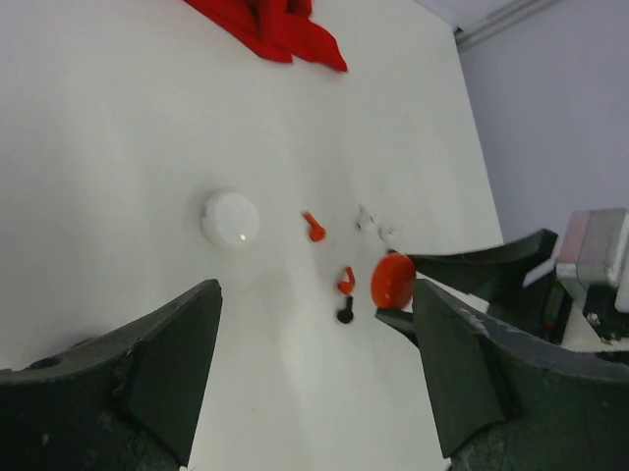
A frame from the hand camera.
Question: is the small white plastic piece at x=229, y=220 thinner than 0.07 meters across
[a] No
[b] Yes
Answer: b

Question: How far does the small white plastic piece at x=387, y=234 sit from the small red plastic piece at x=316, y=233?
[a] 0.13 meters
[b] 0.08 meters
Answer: a

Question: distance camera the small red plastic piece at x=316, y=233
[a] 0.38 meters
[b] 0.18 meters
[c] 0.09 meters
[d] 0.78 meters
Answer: a

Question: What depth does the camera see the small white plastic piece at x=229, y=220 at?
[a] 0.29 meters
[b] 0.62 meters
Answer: a

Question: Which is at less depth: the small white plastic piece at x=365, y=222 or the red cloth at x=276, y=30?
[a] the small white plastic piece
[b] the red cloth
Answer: b

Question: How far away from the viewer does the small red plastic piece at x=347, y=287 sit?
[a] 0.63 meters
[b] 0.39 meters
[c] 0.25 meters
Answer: b

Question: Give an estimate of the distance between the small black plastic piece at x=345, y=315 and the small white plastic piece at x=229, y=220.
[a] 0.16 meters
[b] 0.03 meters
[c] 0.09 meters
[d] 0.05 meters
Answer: a

